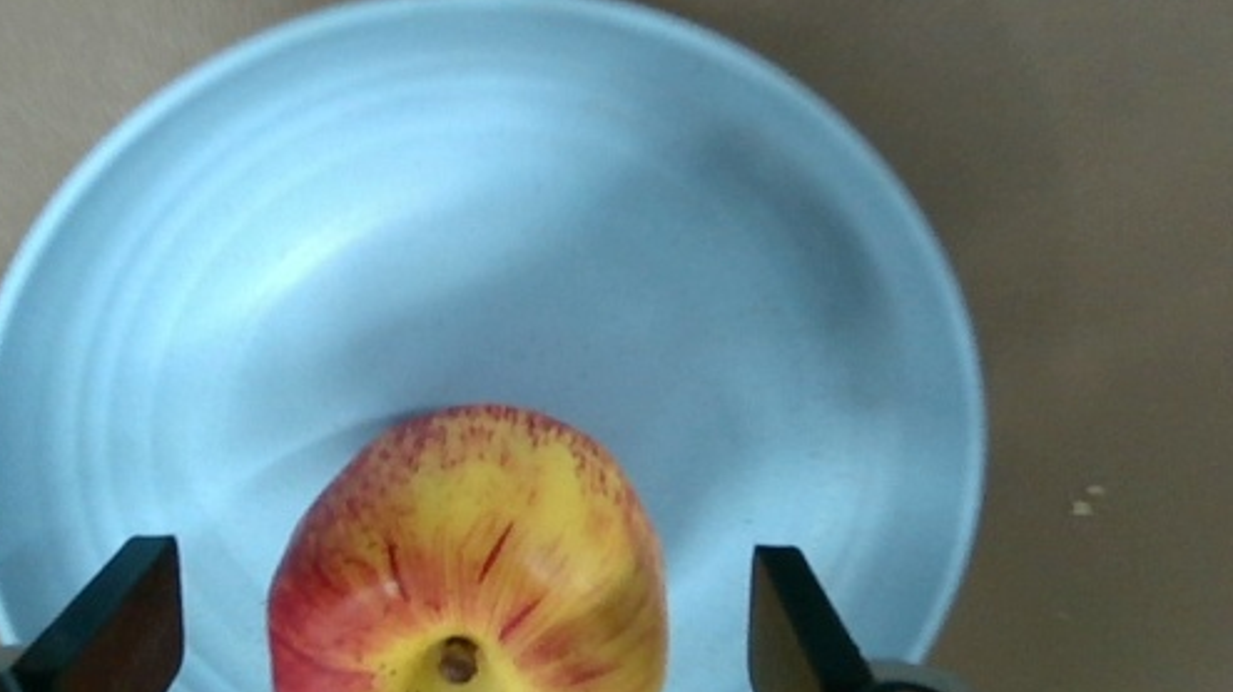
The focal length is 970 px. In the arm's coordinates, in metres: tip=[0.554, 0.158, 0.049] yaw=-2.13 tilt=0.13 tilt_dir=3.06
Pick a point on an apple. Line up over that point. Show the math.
Apple: at (462, 628)
Going straight down, the gripper lands at: (467, 602)
Gap right in the image ≈ -0.001 m
Gap up in the image ≈ 0.001 m
Image right, in the arm's axes = (cos(yaw), sin(yaw)) = (cos(-2.13), sin(-2.13)) = (-0.531, -0.848)
Image up, in the arm's axes = (-sin(yaw), cos(yaw)) = (0.848, -0.531)
Move = gap right × image right + gap up × image up = -0.001 × (-0.531, -0.848) + 0.001 × (0.848, -0.531) = (0.001, 0.000) m
New position = tip + move = (0.554, 0.158) + (0.001, 0.000) = (0.555, 0.158) m
Distance to move = √(0.001² + 0.000²) = 0.001 m
Lined up to begin with (within 0.02 m)? 0.001 < 0.02, so yes
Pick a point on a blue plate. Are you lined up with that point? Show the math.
Blue plate: at (474, 180)
Going straight down, the gripper lands at: (467, 602)
Gap right in the image ≈ 0.004 m
Gap up in the image ≈ 0.066 m
Image right, in the arm's axes = (cos(yaw), sin(yaw)) = (cos(-2.13), sin(-2.13)) = (-0.531, -0.848)
Image up, in the arm's axes = (-sin(yaw), cos(yaw)) = (0.848, -0.531)
Move = gap right × image right + gap up × image up = 0.004 × (-0.531, -0.848) + 0.066 × (0.848, -0.531) = (0.054, -0.038) m
New position = tip + move = (0.554, 0.158) + (0.054, -0.038) = (0.608, 0.120) m
Distance to move = √(0.054² + (-0.038)²) = 0.066 m
Lined up (within 0.02 m)? 0.066 ≥ 0.02, so no
